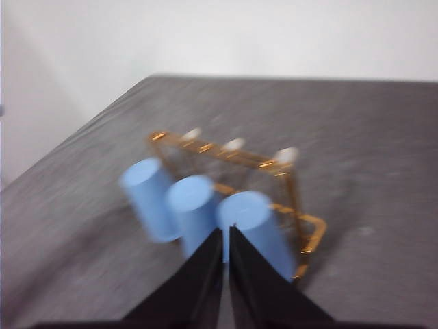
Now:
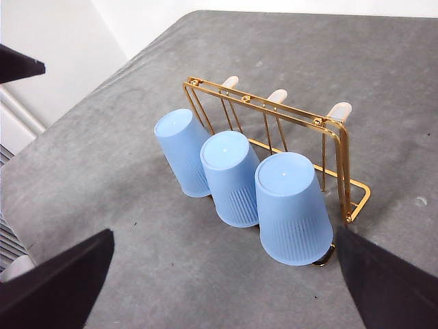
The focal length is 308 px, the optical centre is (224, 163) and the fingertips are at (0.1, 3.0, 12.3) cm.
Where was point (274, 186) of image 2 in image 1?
[237, 220]
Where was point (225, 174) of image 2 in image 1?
[193, 213]
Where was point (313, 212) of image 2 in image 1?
[274, 245]
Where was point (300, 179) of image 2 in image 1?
[259, 213]
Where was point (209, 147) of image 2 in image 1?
[175, 191]
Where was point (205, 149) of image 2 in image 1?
[172, 193]
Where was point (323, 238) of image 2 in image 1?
[284, 270]
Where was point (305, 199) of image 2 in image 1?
[264, 231]
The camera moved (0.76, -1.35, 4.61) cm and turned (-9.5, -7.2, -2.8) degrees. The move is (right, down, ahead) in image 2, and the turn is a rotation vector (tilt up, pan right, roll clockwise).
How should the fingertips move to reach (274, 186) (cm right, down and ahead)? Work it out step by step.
Same point in image 1: (237, 220)
Lens distortion: small
Without the rotation = (237, 220) rotated by (9.5, 7.2, 2.8) degrees = (274, 170)
Shift in y = 170 - 186 = -16 px
Pixels from centre = 170 - 163 = 7 px
Depth = (focal length · move down - pixels from centre · move ahead) / shift = (308 · (-1.35) - 7 · 4.61) / (-16) = (-415.8 - 32.27) / (-16) = -448.07 / (-16) = 28.0 cm
Right of the camera = (x - centre x) · depth / focal length = (274 - 224) · 28.0 / 308 = 4.5 cm
Down from the camera = (y - centre y) · depth / focal length = (186 - 163) · 28.0 / 308 = 2.1 cm
From the fingertips = (right, down, depth) - fingertips = (4.5, 2.1, 28.0) - (0.1, 3.0, 12.3) = (4.4, -0.9, 15.7) cm
Is that point where the fingertips would close? no
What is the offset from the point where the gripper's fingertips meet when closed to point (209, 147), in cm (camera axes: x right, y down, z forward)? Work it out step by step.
Same point in image 1: (175, 191)
Lens distortion: small
Without the rotation = (175, 191) rotated by (9.5, 7.2, 2.8) degrees = (214, 138)
Shift in y = 138 - 147 = -9 px, too small to triangulate
Depth by eye ≈ 34.6 cm
Right of the camera = (x - centre x) · depth / focal length = (209 - 224) · 34.6 / 308 = -1.7 cm
Down from the camera = (y - centre y) · depth / focal length = (147 - 163) · 34.6 / 308 = -1.8 cm
From the fingertips = (right, down, depth) - fingertips = (-1.7, -1.8, 34.6) - (0.1, 3.0, 12.3) = (-1.8, -4.8, 22.3) cm
Is that point where the fingertips would close? no
